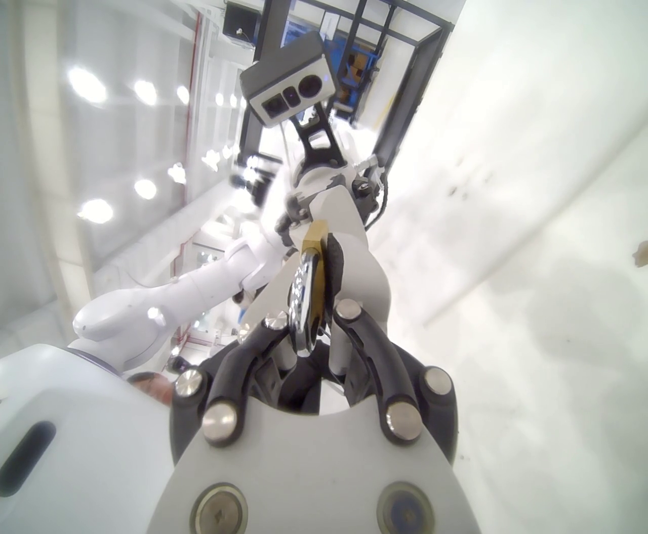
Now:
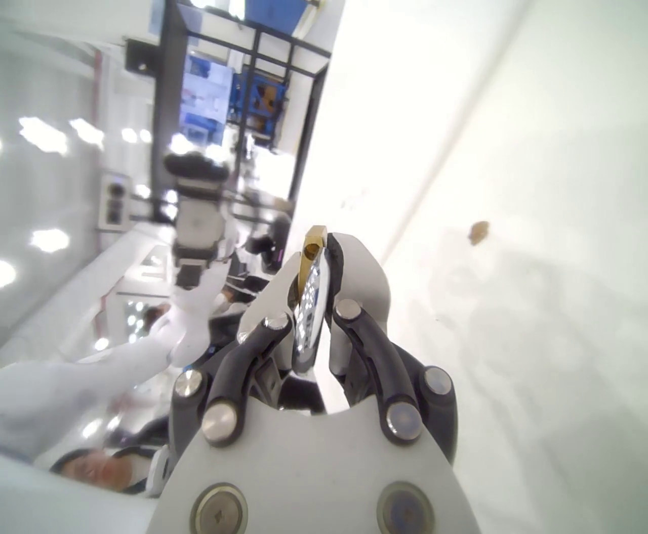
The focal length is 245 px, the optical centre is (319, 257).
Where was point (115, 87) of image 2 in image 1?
[211, 51]
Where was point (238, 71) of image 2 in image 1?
[330, 37]
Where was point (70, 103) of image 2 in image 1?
[172, 63]
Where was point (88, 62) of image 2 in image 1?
[189, 25]
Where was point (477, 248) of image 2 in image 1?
[640, 269]
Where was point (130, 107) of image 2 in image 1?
[222, 72]
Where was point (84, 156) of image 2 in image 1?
[179, 115]
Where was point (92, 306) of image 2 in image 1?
[172, 250]
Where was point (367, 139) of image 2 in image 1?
[498, 121]
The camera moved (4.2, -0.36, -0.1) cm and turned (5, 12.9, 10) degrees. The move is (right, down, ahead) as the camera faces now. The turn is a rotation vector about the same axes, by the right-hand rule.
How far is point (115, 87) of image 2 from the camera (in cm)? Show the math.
Match in image 1: (211, 51)
Lens distortion: too large to triangulate
Depth by eye ≈ 392.6 cm
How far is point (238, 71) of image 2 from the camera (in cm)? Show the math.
Match in image 1: (330, 37)
Lens distortion: too large to triangulate
Depth by eye ≈ 370.8 cm
